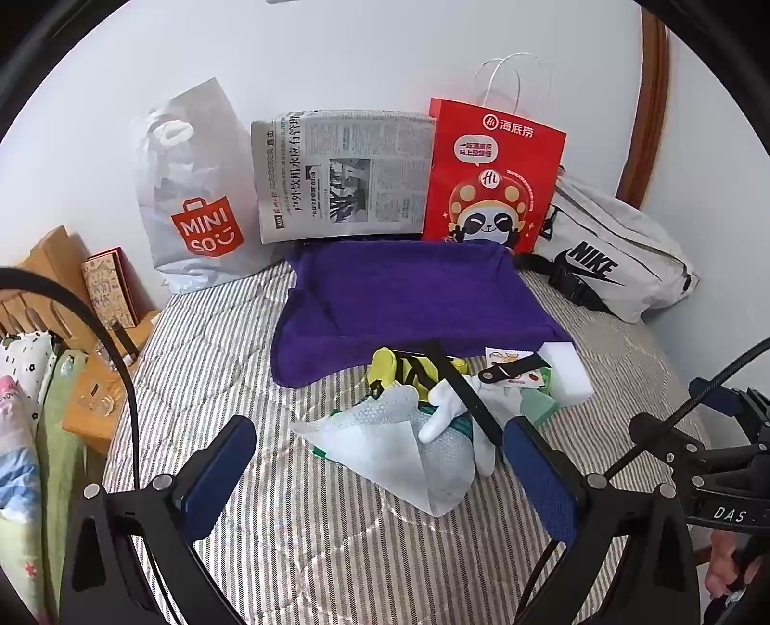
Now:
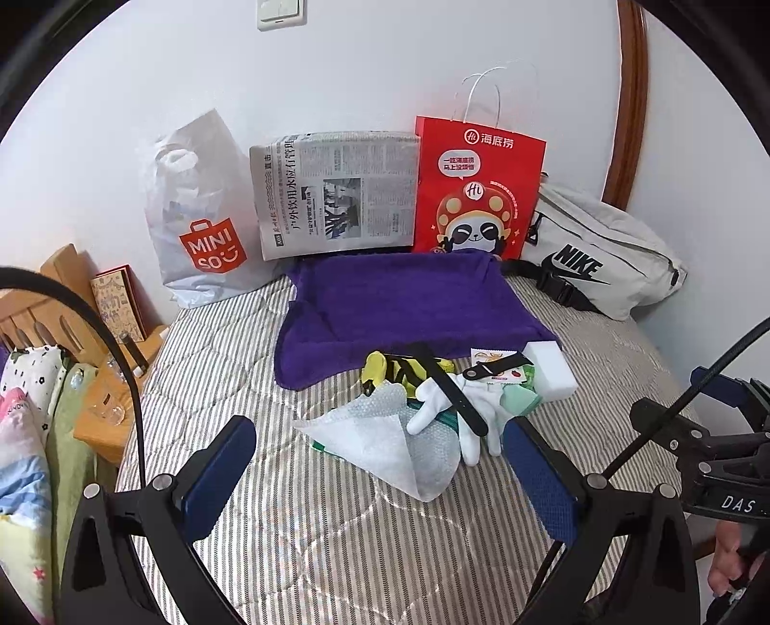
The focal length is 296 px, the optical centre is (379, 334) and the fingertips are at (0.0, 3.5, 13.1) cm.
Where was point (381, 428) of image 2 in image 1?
[391, 436]
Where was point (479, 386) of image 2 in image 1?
[495, 390]
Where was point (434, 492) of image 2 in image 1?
[446, 506]
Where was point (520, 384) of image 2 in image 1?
[538, 388]
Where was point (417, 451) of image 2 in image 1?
[430, 461]
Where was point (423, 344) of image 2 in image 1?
[434, 341]
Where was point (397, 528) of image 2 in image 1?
[405, 544]
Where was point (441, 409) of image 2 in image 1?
[456, 415]
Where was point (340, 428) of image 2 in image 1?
[344, 435]
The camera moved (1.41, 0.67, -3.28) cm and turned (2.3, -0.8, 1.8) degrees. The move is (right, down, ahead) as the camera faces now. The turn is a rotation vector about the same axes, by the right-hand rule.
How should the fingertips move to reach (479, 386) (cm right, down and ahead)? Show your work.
Same point in image 1: (495, 390)
Lens distortion: too large to triangulate
Depth by eye ≈ 30.6 cm
Right of the camera ≈ 10.9 cm
Down from the camera ≈ 5.7 cm
From the fingertips = (right, down, depth) − fingertips = (10.9, 5.7, 30.6) − (0.0, 3.5, 13.1) = (10.9, 2.2, 17.5) cm
Between the fingers? no
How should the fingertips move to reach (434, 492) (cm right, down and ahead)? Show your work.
Same point in image 1: (446, 506)
Lens distortion: too large to triangulate
Depth by eye ≈ 23.8 cm
Right of the camera ≈ 5.0 cm
Down from the camera ≈ 14.4 cm
From the fingertips = (right, down, depth) − fingertips = (5.0, 14.4, 23.8) − (0.0, 3.5, 13.1) = (5.0, 10.9, 10.7) cm
Between the fingers? no
